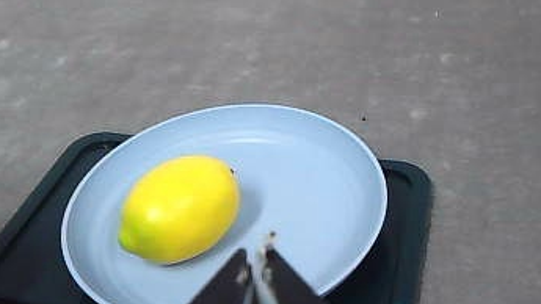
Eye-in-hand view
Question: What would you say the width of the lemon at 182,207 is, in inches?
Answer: ~2.7 in

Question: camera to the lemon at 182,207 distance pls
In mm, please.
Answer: ~397 mm

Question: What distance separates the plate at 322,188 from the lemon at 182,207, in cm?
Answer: ~10.4 cm

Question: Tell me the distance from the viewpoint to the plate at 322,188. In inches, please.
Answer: ~18.0 in

